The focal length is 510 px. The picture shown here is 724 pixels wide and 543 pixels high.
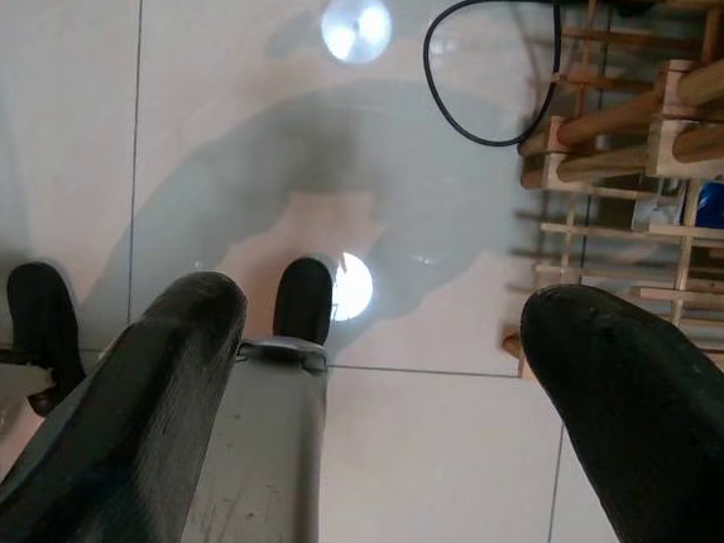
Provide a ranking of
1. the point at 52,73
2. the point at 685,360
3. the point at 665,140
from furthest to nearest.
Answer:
1. the point at 52,73
2. the point at 665,140
3. the point at 685,360

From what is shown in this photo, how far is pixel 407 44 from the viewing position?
23.96 inches

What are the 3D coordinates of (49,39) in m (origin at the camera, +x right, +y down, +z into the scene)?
(-0.369, -0.274, 0.581)

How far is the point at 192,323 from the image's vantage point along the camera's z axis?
74mm

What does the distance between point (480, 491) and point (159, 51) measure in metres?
0.691

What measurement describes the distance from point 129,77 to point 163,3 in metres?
0.096

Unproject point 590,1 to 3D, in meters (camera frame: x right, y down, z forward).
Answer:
(0.271, -0.320, 0.603)

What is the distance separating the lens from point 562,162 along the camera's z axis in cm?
55.3

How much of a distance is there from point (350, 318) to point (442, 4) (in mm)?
401

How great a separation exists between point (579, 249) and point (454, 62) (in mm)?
284

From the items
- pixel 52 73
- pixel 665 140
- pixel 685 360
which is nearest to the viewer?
pixel 685 360

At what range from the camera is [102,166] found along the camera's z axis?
600 millimetres

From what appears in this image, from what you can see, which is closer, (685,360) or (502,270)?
(685,360)

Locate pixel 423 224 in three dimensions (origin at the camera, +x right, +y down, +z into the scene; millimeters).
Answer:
(76, -59, 638)

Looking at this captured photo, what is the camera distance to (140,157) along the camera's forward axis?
23.76 inches

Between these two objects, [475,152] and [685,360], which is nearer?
[685,360]

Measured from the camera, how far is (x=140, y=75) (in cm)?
59.3

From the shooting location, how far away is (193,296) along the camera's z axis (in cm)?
8.6

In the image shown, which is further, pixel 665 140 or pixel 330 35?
pixel 330 35

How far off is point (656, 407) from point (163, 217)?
24.53 inches

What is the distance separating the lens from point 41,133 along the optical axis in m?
0.592

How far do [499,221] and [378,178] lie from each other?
0.533 ft

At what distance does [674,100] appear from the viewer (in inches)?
13.29
